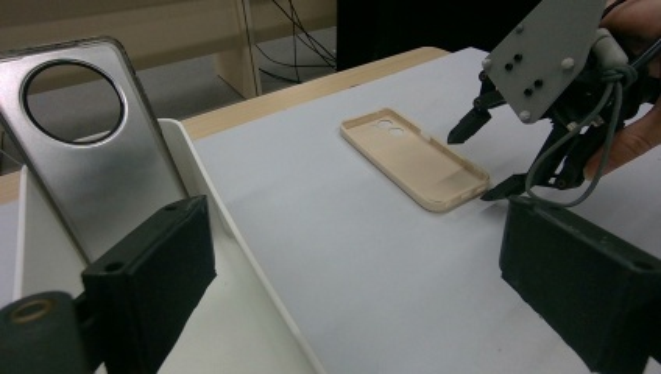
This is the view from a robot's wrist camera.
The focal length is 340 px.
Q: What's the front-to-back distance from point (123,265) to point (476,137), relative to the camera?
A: approximately 0.341 m
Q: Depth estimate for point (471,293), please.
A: approximately 0.245 m
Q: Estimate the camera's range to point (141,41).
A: approximately 1.402 m
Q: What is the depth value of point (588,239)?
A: approximately 0.068 m
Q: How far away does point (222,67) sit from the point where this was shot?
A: approximately 2.029 m
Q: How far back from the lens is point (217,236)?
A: approximately 0.275 m
